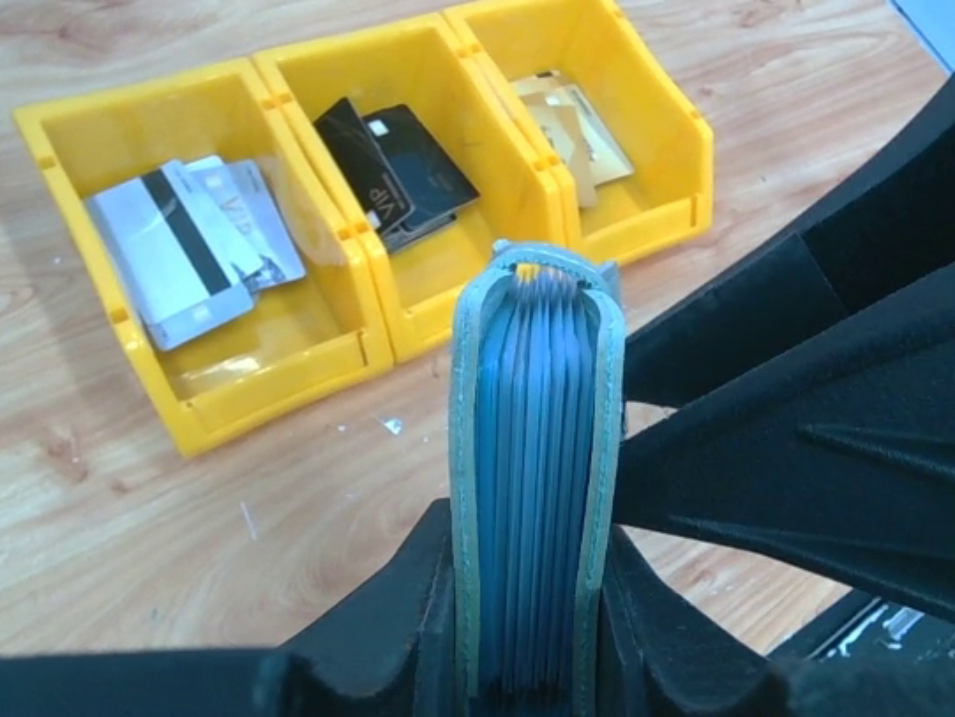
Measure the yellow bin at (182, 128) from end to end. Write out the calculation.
Real size: about 18.4 cm
Opposite edges: (148, 83), (298, 406)
Apparent size = sqrt((298 - 148)^2 + (406 - 83)^2) = 356 px
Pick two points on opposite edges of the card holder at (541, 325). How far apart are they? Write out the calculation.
Real size: about 2.0 cm
Opposite edges: (453, 518), (609, 522)
Apparent size = sqrt((609 - 453)^2 + (522 - 518)^2) = 156 px
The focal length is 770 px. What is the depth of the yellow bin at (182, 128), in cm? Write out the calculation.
Depth = focal length * real size / apparent size = 770 * 18.4 / 356 = 39.8 cm
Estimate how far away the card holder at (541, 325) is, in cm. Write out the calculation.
Depth = focal length * real size / apparent size = 770 * 2.0 / 156 = 9.9 cm
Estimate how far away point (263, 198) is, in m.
0.44
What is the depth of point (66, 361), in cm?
40.2
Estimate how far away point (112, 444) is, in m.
0.39
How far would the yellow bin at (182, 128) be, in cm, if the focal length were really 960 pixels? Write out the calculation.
Depth = focal length * real size / apparent size = 960 * 18.4 / 356 = 49.6 cm
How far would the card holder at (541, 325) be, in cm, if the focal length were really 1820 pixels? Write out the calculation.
Depth = focal length * real size / apparent size = 1820 * 2.0 / 156 = 23.3 cm
